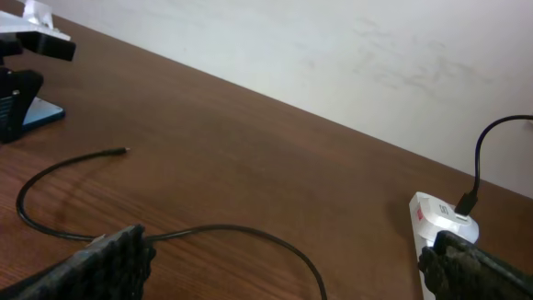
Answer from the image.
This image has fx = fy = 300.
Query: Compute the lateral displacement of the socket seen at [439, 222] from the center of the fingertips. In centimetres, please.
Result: right by 16.9 centimetres
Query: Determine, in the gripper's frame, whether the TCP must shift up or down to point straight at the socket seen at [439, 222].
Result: down
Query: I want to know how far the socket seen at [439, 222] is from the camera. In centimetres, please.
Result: 34.1 centimetres
